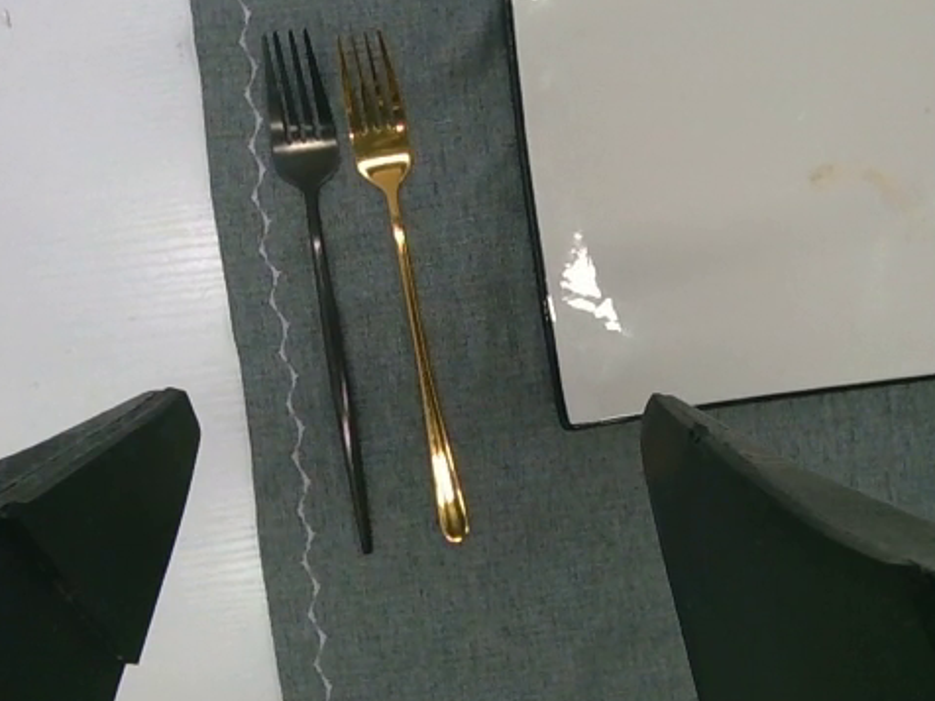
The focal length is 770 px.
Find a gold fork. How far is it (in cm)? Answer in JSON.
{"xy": [376, 103], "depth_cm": 31.9}
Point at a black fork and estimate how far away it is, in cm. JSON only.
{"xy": [301, 122], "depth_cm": 31.9}
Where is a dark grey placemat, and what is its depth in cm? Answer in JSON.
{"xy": [515, 656], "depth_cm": 33.5}
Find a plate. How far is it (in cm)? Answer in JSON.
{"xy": [780, 97], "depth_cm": 31.5}
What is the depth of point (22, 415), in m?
0.33
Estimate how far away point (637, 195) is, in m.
0.32
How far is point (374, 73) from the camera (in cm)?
31.6
